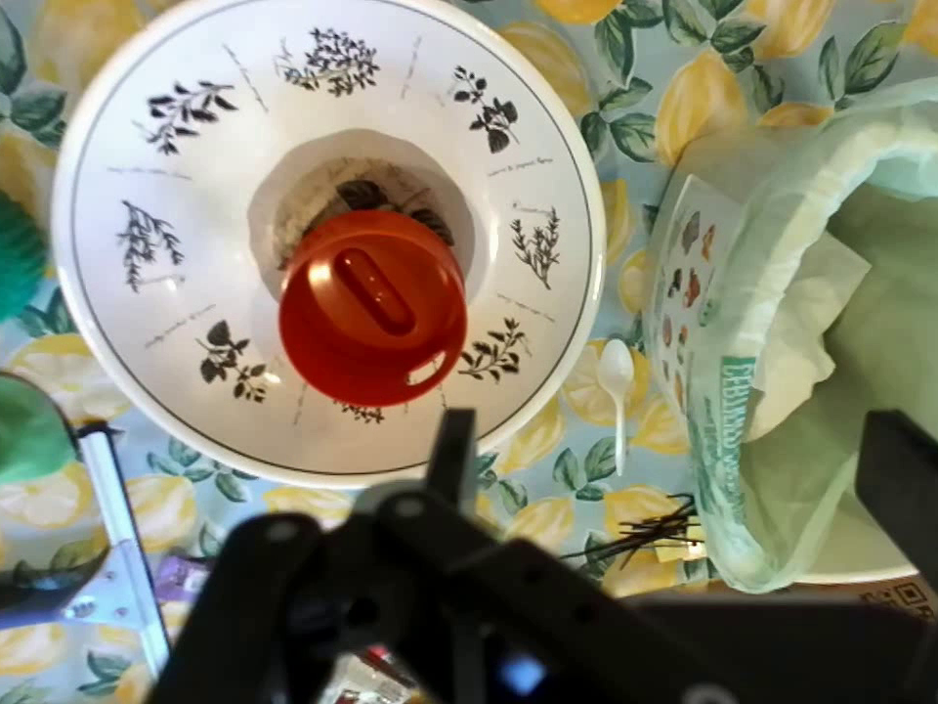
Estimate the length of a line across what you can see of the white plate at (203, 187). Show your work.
Physical span ≈ 32.6 cm
Edge pixels: (52, 244), (606, 244)
Span in pixels = 606 - 52 = 554 px
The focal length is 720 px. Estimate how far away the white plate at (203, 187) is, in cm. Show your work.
Depth = focal length * physical span / span in pixels = 720 * 32.6 / 554 = 42.4 cm
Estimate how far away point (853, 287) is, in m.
0.501
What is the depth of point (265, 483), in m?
0.577
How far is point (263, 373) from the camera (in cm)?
51.9
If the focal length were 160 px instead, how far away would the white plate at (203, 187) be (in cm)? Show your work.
Depth = focal length * physical span / span in pixels = 160 * 32.6 / 554 = 9.4 cm
